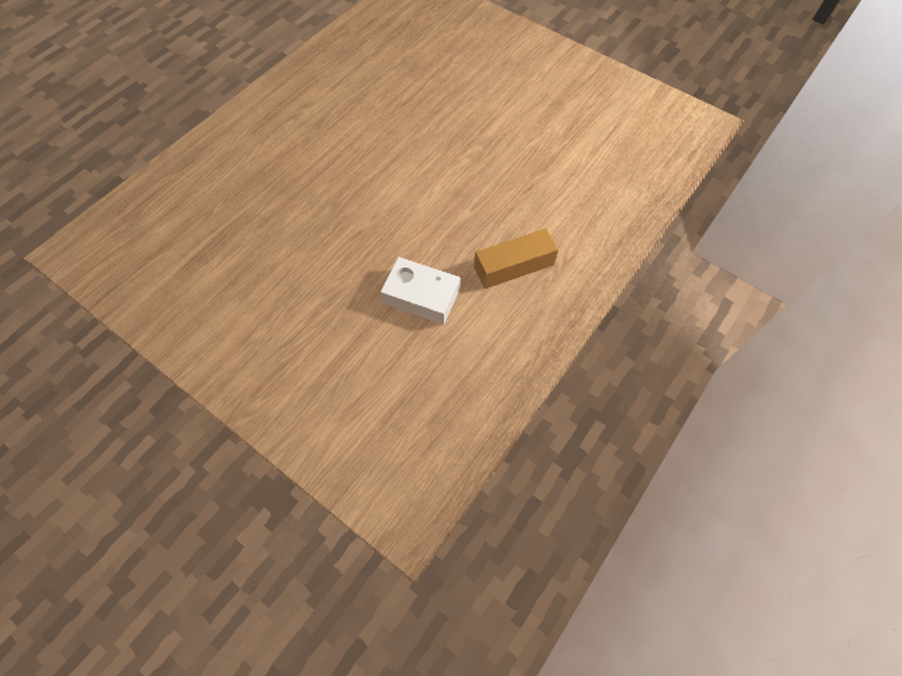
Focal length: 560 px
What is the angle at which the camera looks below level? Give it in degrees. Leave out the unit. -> 64
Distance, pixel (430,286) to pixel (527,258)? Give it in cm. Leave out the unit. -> 14.4
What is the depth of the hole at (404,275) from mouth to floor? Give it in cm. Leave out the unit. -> 1.2
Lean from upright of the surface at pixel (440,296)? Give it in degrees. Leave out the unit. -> 89
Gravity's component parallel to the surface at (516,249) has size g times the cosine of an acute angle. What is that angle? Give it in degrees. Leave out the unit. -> 90
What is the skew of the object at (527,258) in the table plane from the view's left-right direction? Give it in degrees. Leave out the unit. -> 22
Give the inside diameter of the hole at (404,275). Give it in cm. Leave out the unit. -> 2.6
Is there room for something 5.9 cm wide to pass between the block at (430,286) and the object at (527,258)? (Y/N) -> N
